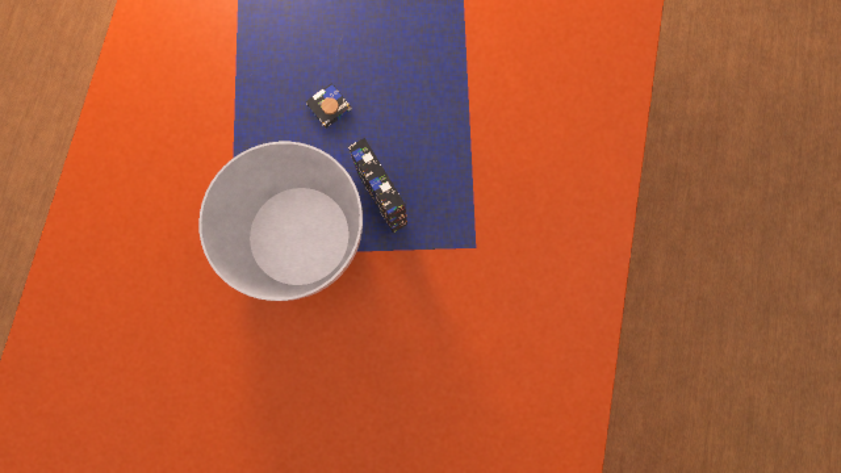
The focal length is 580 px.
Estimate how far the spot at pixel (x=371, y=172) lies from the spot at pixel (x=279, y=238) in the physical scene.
243 mm
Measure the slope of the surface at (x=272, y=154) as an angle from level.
82°
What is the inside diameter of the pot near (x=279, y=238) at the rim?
243 mm
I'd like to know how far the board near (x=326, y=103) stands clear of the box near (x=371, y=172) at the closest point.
109 mm
